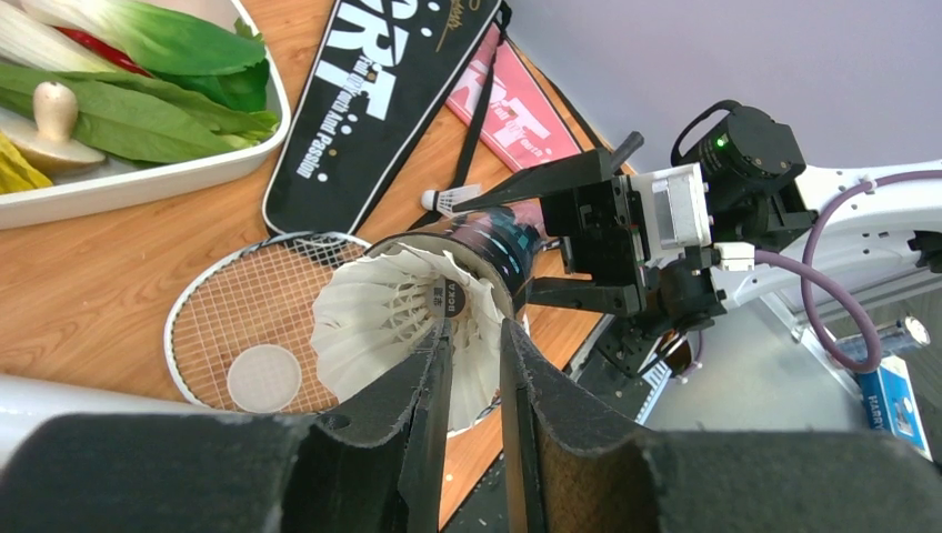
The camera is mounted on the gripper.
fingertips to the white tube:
38.9 centimeters
